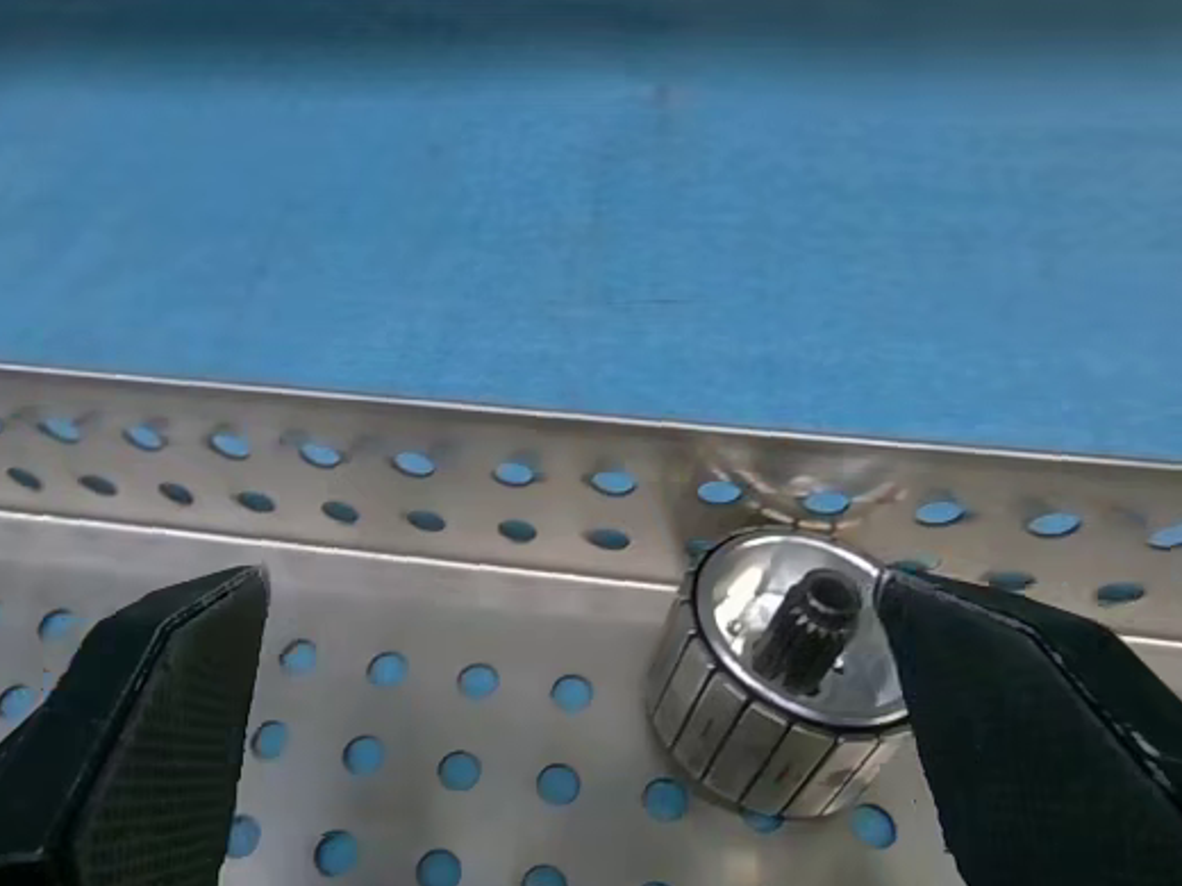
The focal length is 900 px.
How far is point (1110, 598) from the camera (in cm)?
12.8
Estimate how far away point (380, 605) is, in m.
0.142
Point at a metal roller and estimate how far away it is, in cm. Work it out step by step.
Location: (776, 703)
Edge pixels: (743, 535), (797, 817)
Apparent span = √((797 - 743)² + (817 - 535)²) = 287 px
Actual span ≈ 3.7 cm
Depth = focal length · actual span / apparent span = 900 · 3.7 / 287 = 11.6 cm
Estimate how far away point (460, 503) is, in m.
0.136
